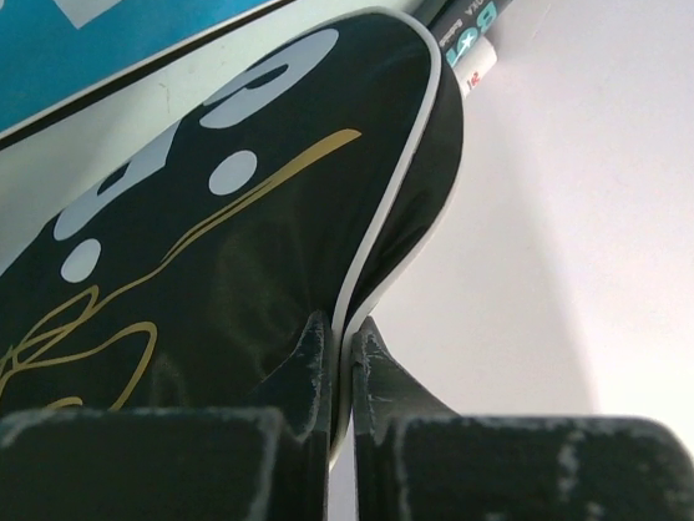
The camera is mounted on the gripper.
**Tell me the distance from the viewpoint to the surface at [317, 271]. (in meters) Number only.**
0.156

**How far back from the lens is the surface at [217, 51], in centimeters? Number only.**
34.8

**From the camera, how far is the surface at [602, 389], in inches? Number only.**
27.7

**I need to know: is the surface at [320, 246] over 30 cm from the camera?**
No

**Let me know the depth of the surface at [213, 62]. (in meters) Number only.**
0.354

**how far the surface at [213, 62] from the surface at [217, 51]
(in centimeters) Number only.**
0.9

